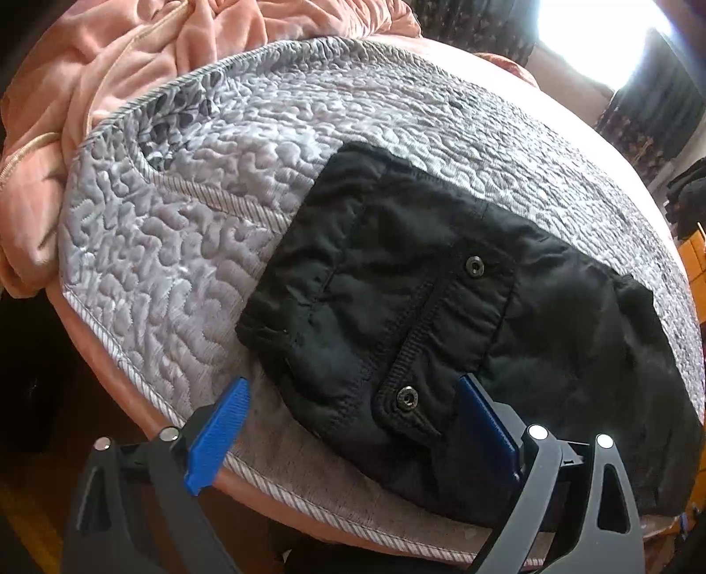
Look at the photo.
Who's farther from the camera here, the surface at <470, 83> or the surface at <236, 214>? Format: JSON
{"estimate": "surface at <470, 83>"}
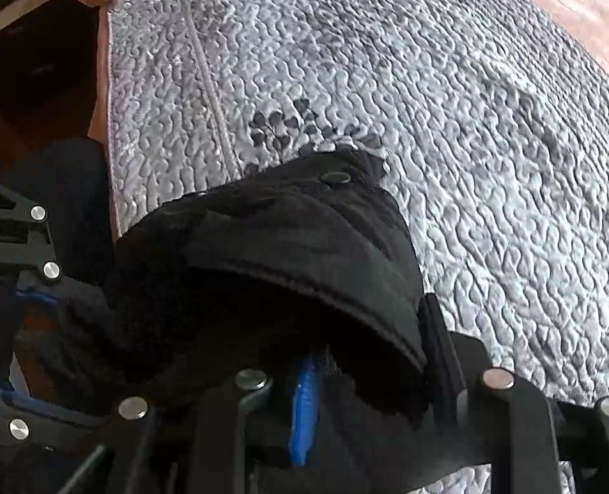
Who's farther from the camera here, the surface at <292, 441> or the surface at <432, 67>? Format: JSON
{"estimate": "surface at <432, 67>"}
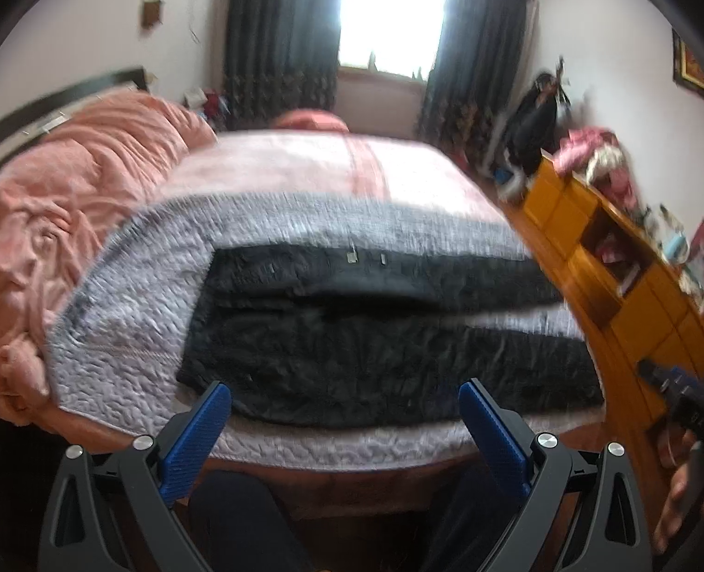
Who's farther from the camera here, the surface at <578, 249> or the surface at <263, 428>? Format: JSON
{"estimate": "surface at <578, 249>"}
